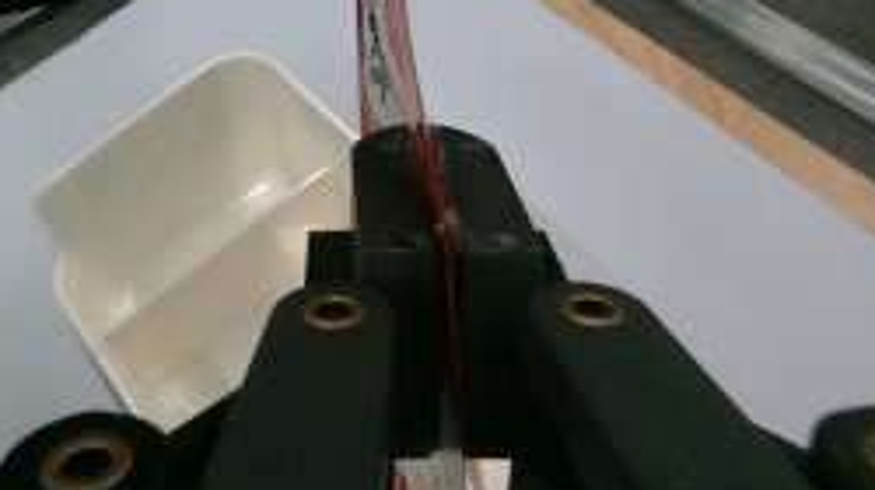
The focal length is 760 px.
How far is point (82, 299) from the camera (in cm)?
35.6
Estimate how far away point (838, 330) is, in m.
0.34
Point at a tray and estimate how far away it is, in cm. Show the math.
Position in the image: (159, 204)
Edges: (79, 329), (344, 134)
Apparent size = sqrt((344 - 79)**2 + (329 - 134)**2) = 329 px
True size ~ 14.9 cm
Distance from the camera = focal length * true size / apparent size = 760 * 14.9 / 329 = 34.4 cm
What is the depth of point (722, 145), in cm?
39.9
